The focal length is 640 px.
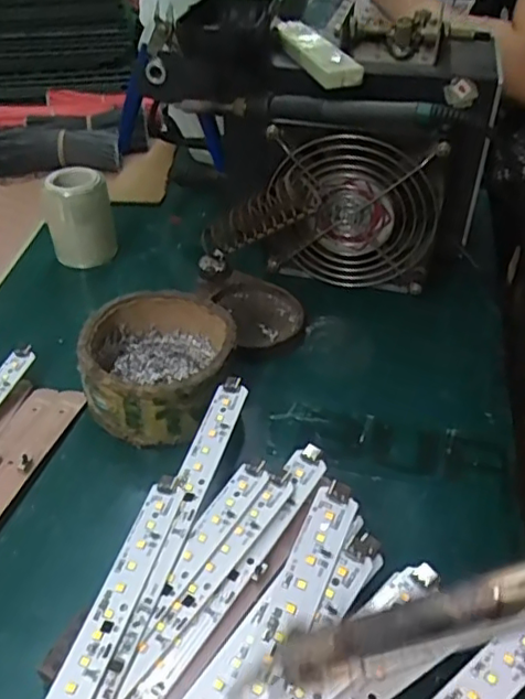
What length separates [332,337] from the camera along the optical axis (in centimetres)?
49.5

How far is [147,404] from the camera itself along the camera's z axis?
1.075 feet

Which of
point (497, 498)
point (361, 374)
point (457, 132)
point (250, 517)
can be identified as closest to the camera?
point (250, 517)

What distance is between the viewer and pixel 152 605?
10.11 inches

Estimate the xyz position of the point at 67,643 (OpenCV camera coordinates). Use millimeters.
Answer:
(-77, 117, 252)

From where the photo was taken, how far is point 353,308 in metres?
0.471

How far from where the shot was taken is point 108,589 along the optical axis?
0.261 m

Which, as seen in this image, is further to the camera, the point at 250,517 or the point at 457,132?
the point at 457,132

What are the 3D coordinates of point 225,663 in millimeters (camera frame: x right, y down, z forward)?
(-14, 120, 244)

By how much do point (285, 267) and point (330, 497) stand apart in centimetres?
22.6

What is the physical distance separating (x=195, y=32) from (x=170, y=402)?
0.223 meters

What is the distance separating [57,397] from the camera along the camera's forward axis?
37.0 centimetres

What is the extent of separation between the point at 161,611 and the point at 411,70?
0.336 metres

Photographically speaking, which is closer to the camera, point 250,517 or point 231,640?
point 231,640

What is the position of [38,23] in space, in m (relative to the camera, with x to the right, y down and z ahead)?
(-0.217, -0.315, 0.608)

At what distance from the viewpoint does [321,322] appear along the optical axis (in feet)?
1.599

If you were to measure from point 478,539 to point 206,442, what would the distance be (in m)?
0.138

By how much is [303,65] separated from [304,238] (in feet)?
0.357

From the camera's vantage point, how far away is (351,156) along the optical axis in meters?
0.386

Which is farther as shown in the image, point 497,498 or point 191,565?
point 497,498

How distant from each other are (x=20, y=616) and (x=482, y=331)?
0.345 meters

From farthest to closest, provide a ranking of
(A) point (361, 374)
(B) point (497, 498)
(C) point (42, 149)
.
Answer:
(C) point (42, 149) → (A) point (361, 374) → (B) point (497, 498)

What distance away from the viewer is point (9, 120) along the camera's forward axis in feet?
1.946
